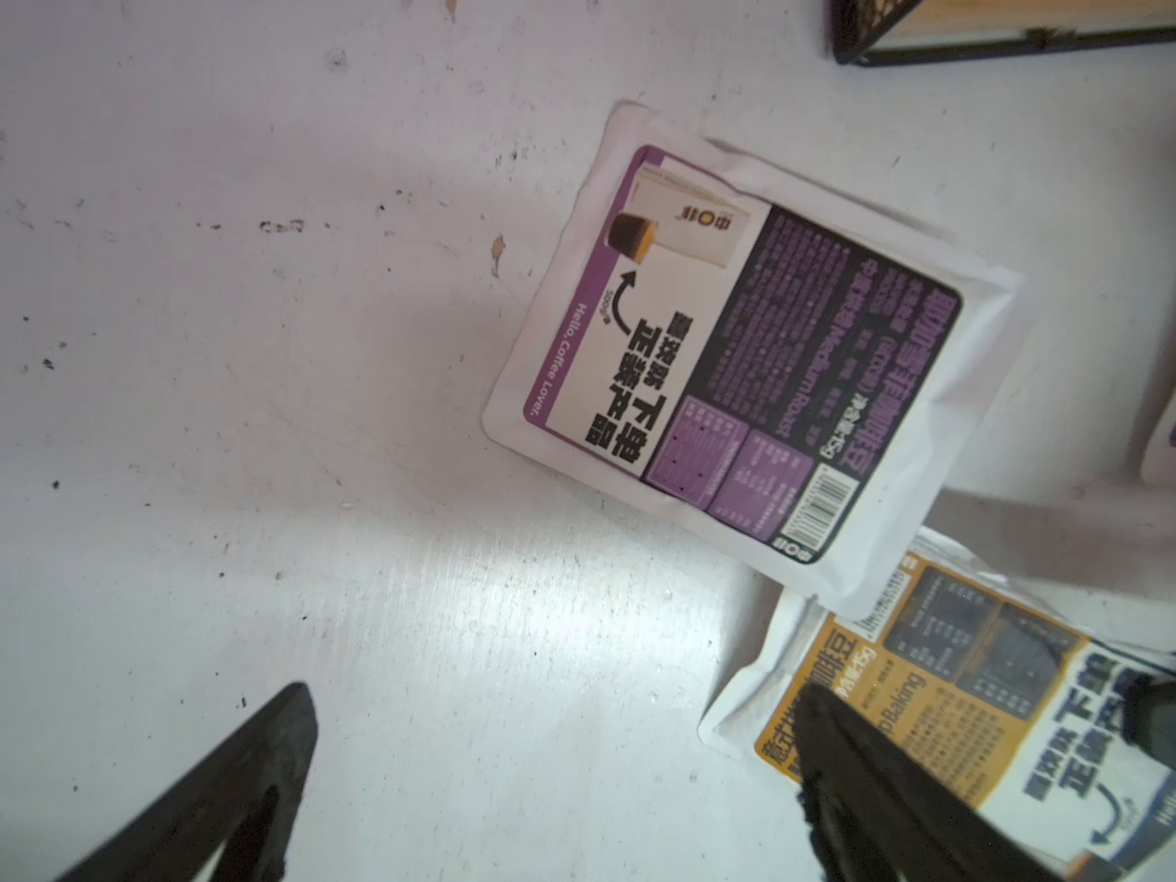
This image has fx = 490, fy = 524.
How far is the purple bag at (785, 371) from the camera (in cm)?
15.1
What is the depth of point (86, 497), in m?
0.140
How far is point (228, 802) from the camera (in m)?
0.071
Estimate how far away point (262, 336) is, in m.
0.140
